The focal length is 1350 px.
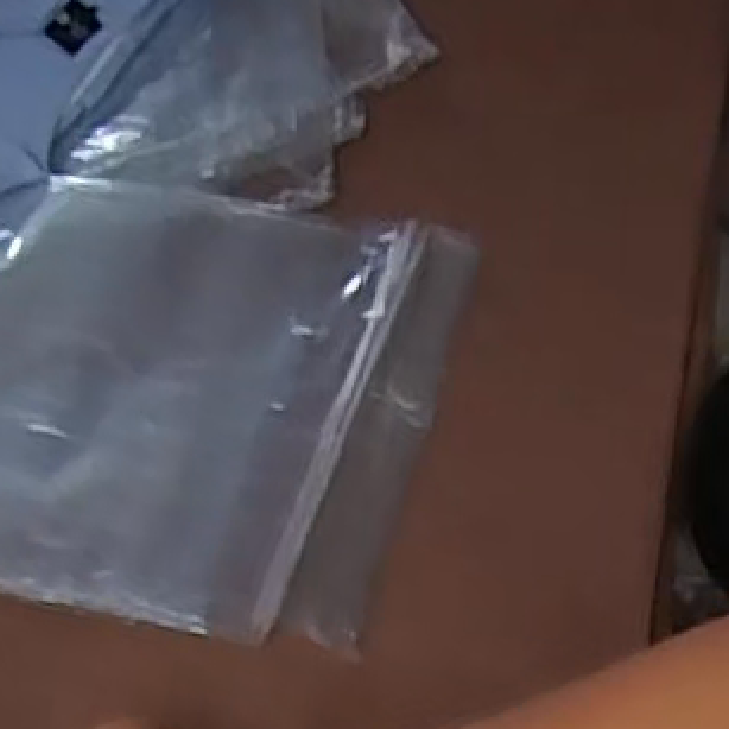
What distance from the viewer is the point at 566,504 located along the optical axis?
57.5cm

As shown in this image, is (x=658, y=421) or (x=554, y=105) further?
(x=554, y=105)

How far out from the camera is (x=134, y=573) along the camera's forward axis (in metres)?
0.558

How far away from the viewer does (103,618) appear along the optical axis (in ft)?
1.812

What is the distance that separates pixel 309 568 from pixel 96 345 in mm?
161

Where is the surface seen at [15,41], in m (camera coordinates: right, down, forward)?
(-0.187, -0.170, 0.740)

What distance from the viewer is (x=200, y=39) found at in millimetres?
758

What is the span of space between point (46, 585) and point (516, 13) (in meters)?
0.433

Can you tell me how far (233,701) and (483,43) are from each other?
0.416 meters

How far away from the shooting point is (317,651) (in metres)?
0.529

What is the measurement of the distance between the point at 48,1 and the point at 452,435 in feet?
1.111

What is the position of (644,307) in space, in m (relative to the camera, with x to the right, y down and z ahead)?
(0.132, -0.025, 0.656)

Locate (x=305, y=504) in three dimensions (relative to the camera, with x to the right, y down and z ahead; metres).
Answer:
(-0.026, 0.061, 0.577)

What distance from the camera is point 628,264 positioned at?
0.675 m

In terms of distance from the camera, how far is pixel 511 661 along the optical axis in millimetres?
523

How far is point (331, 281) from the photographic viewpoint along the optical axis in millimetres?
664

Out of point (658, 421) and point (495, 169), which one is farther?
point (495, 169)

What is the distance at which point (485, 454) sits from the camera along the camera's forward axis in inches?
23.58

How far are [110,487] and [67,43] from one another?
276 millimetres

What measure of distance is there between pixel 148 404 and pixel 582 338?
205 mm
